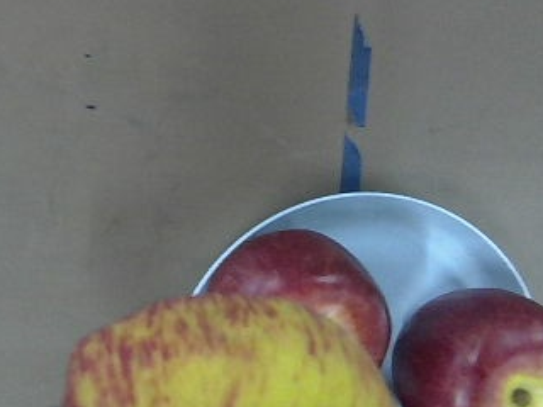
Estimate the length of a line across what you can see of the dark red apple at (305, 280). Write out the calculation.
True span ≈ 6.8 cm
Endpoints: (234, 250), (389, 315)
Apparent span = √((389 - 234)² + (315 - 250)²) = 168 px
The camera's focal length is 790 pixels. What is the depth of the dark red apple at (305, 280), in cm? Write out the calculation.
Depth = focal length × true span / apparent span = 790 × 6.8 / 168 = 32.0 cm
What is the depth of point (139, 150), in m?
0.371
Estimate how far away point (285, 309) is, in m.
0.136
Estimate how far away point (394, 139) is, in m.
0.382
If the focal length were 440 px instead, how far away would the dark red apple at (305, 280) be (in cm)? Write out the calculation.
Depth = focal length × true span / apparent span = 440 × 6.8 / 168 = 17.8 cm
